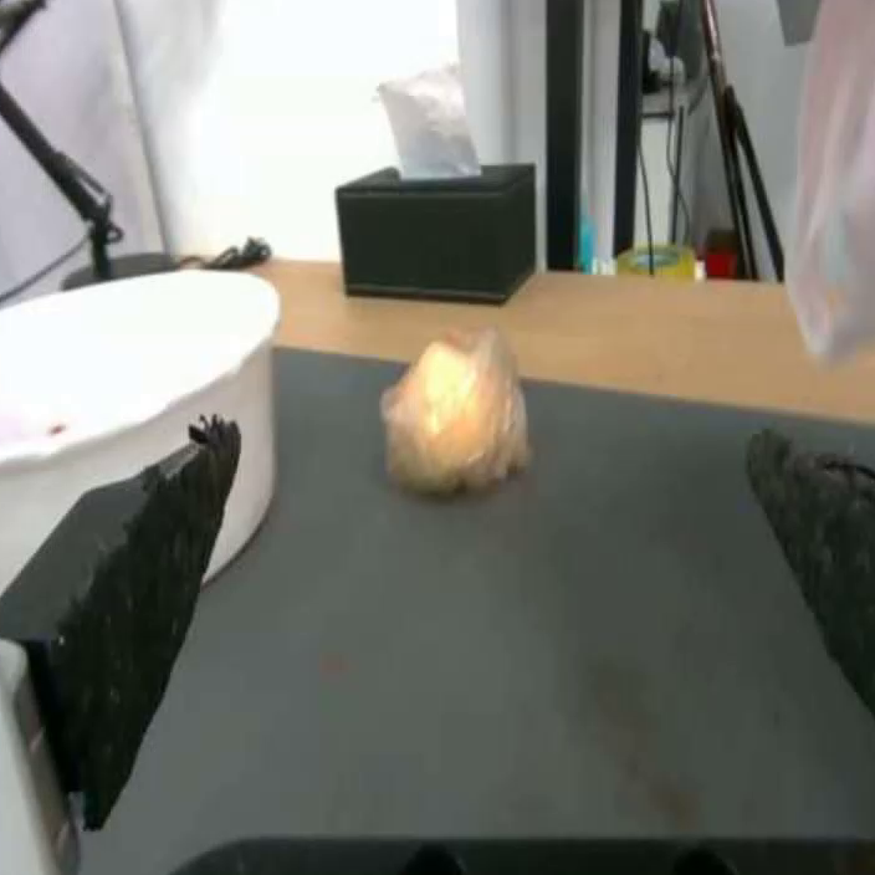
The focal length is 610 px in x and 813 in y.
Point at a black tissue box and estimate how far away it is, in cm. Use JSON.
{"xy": [436, 240], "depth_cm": 65.2}
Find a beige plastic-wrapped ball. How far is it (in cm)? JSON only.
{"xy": [453, 414], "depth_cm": 34.6}
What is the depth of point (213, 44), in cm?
84.5
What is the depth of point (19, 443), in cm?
39.9
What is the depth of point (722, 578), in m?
0.298
